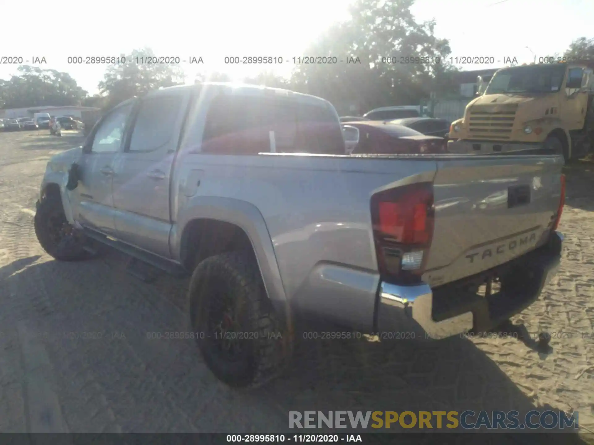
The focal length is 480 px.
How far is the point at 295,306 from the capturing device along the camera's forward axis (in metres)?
2.56

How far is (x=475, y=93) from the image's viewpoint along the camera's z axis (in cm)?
1534

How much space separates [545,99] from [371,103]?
81.2 feet

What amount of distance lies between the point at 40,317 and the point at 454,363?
334 centimetres

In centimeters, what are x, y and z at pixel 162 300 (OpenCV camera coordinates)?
(-124, 72, 438)

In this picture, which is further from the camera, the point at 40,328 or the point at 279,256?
the point at 40,328

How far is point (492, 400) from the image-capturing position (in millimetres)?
2840

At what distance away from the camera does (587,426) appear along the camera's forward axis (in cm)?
261

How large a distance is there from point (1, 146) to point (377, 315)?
119 ft

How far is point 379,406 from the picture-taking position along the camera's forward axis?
2.81 meters

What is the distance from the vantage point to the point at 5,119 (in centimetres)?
6362

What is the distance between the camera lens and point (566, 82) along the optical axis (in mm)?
10102

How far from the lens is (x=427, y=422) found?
8.80ft

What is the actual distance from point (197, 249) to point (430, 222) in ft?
5.92

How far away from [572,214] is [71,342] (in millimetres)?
7149

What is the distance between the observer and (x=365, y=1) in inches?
1446

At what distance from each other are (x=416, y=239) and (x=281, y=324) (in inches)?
36.9

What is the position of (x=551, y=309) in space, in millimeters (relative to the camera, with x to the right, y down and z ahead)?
(2141, 736, 4008)

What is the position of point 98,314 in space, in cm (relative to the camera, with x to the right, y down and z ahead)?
(-169, 79, 405)

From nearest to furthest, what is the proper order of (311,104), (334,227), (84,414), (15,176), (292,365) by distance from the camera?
(334,227) → (84,414) → (292,365) → (311,104) → (15,176)

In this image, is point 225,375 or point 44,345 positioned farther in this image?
point 44,345

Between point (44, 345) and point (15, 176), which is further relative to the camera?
point (15, 176)

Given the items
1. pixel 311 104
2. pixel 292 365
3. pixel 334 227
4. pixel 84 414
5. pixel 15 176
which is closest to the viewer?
pixel 334 227
